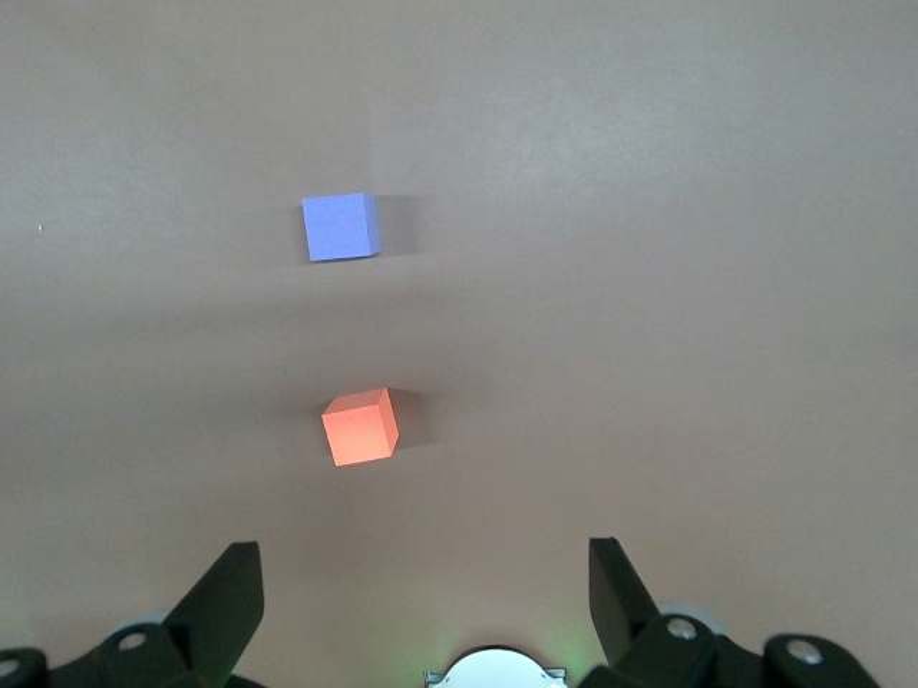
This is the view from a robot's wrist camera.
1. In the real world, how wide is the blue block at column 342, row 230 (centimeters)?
The real width of the blue block at column 342, row 230 is roughly 6.8 centimeters.
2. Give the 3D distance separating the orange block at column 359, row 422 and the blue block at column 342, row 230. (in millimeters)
Measured point to point, the orange block at column 359, row 422 and the blue block at column 342, row 230 are 199 millimeters apart.
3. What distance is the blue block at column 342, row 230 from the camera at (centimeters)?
The range from the camera to the blue block at column 342, row 230 is 53.3 centimeters.
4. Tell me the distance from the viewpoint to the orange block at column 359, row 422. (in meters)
The orange block at column 359, row 422 has a depth from the camera of 0.587 meters.
